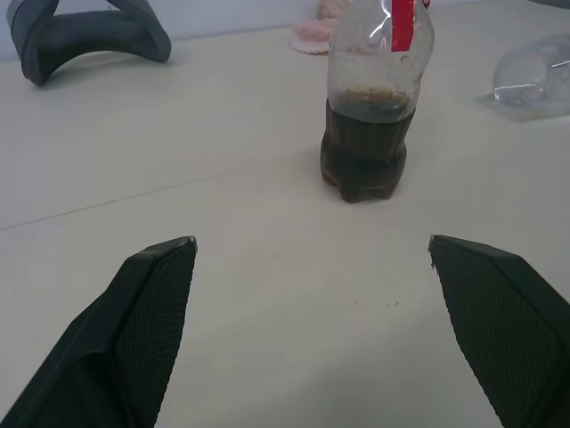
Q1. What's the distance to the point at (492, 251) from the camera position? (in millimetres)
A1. Depth: 80 mm.

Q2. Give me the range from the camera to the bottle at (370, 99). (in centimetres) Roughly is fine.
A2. I'd say 21 cm.

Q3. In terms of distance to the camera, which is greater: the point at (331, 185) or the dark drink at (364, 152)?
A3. The point at (331, 185) is deeper.

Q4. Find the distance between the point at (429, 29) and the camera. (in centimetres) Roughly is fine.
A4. 20 cm or so.

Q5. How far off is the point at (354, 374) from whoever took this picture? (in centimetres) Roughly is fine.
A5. 16 cm from the camera.

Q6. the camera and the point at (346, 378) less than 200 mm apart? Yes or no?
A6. Yes.

